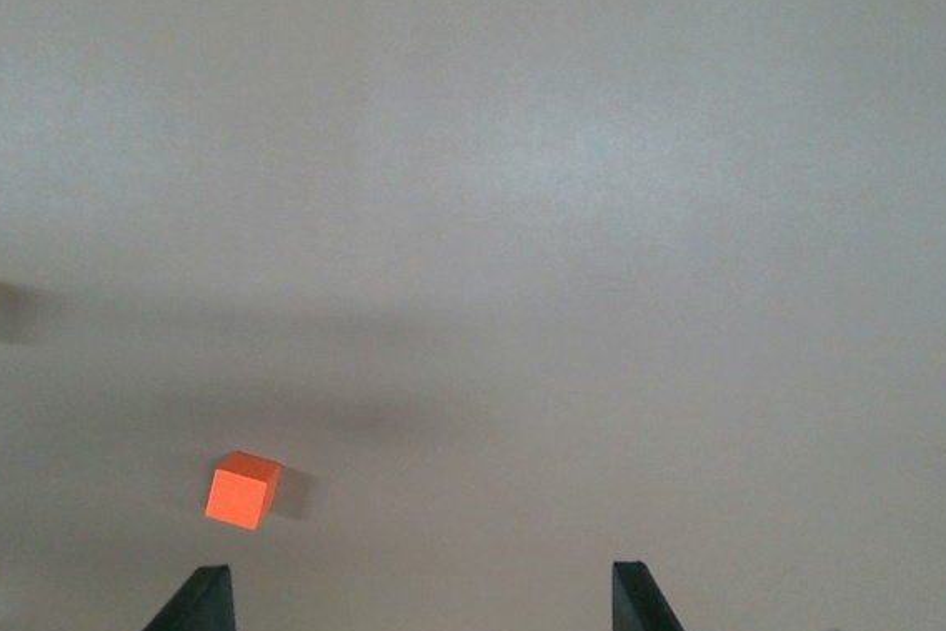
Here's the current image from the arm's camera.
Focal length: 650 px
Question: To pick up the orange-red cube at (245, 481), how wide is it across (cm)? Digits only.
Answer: 5.5

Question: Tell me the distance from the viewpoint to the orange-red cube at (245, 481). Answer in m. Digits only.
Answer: 0.593

